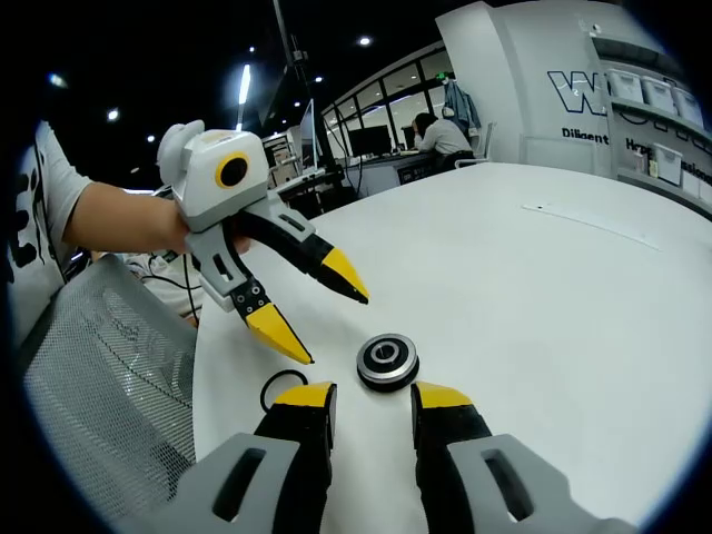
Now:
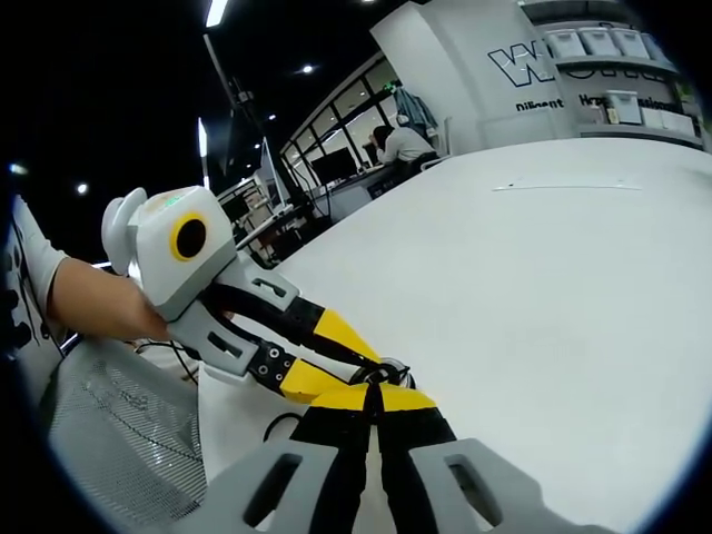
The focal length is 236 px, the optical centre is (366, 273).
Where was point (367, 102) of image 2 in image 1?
[416, 87]
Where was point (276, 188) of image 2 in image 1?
[312, 150]
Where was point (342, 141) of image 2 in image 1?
[382, 118]
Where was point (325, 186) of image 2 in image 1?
[356, 158]
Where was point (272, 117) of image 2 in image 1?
[318, 79]
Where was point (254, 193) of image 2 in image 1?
[283, 148]
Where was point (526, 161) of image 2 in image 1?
[559, 188]
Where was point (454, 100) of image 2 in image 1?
[503, 107]
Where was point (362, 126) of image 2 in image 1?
[405, 108]
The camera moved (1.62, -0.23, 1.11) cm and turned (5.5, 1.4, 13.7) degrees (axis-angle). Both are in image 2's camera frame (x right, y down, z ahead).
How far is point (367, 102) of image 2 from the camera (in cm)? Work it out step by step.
In image 1: (416, 87)
Lens distortion: too large to triangulate
Depth ≈ 300.9 cm
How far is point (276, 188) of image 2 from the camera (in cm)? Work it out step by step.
In image 1: (312, 150)
Lens distortion: too large to triangulate
Depth ≈ 69.2 cm
